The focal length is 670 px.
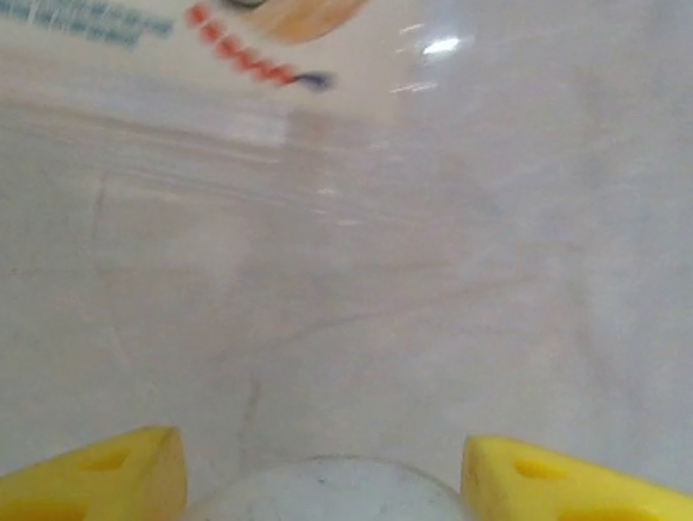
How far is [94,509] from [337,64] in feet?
0.227

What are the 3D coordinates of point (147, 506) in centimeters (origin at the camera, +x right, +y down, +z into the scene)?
(-2.1, 2.6, 7.1)

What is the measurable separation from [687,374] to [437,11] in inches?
5.82

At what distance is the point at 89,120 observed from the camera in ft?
0.466

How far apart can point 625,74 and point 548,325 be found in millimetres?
81

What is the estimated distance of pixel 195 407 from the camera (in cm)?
15.9

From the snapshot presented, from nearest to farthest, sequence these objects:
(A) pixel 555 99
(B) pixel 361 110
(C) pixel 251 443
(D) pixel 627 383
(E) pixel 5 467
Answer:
(B) pixel 361 110, (E) pixel 5 467, (C) pixel 251 443, (A) pixel 555 99, (D) pixel 627 383

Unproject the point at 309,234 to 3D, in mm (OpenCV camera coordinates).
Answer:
(-9, -7, 167)

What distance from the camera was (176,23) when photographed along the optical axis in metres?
0.091

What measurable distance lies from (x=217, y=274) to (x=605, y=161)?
125mm

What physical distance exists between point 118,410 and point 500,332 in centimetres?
10.6

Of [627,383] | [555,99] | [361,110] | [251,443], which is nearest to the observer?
[361,110]

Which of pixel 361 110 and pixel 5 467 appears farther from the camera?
pixel 5 467

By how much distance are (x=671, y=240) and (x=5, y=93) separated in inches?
7.86

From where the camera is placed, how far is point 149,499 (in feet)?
0.248

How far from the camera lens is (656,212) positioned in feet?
0.717

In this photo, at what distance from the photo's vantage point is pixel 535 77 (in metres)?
0.193

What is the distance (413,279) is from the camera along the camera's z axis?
18.2 cm

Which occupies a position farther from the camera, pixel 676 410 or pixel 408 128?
pixel 676 410

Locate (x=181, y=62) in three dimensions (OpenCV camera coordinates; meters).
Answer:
(-0.023, -0.028, 0.093)

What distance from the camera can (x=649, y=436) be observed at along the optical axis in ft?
0.741

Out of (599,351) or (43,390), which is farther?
(599,351)

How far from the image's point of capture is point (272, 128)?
16.0 cm
